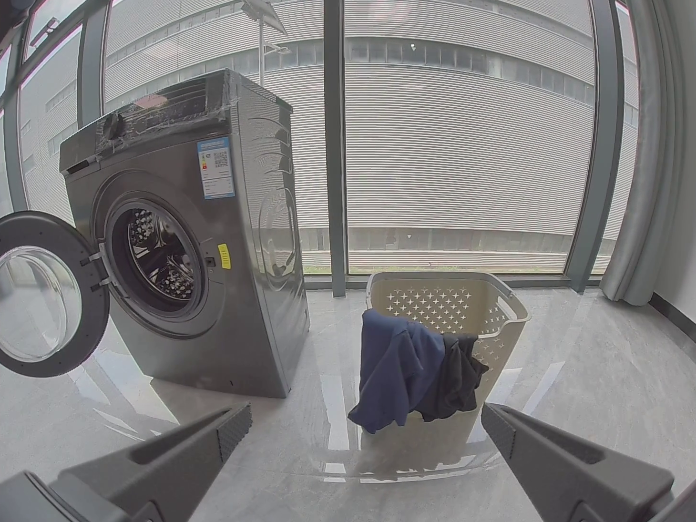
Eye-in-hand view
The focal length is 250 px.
Give your best guess for how wide the blue garment at (x=402, y=353) is. (Unit: m) Roughly is fine. Use a full sentence.
=> Side to side, the width of the blue garment at (x=402, y=353) is about 0.16 m.
Estimate the distance from the camera to the black garment at (x=450, y=394). (Unit: m) Roughly is fine. Use a full sentence.
=> The z-distance from the camera to the black garment at (x=450, y=394) is 0.47 m.
For the blue garment at (x=402, y=353) and the basket at (x=456, y=302), which is farther from the camera? Use a full sentence.
=> Out of the blue garment at (x=402, y=353) and the basket at (x=456, y=302), the one further from the camera is the basket.
